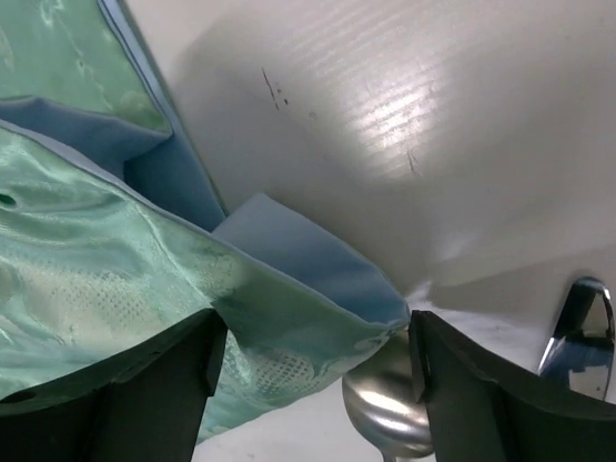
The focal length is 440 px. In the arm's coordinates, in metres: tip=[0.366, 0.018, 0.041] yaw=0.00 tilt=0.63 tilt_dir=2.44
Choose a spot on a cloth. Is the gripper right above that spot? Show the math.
Cloth: pixel (102, 239)
Going straight down, the gripper lands at: (315, 319)
Error right in the image ≈ -0.065 m
Error up in the image ≈ 0.027 m
Image right, in the arm's axes = (cos(yaw), sin(yaw)) = (cos(0.00), sin(0.00)) = (1.000, 0.000)
Image up, in the arm's axes = (-sin(yaw), cos(yaw)) = (0.000, 1.000)
Move = error right × image right + error up × image up = -0.065 × (1.000, 0.000) + 0.027 × (0.000, 1.000) = (-0.065, 0.027) m
New position = tip + move = (0.366, 0.018) + (-0.065, 0.027) = (0.301, 0.045) m
Length of the move = √((-0.065)² + 0.027²) = 0.070 m
Lined up (within 0.02 m)? 0.070 ≥ 0.02, so no
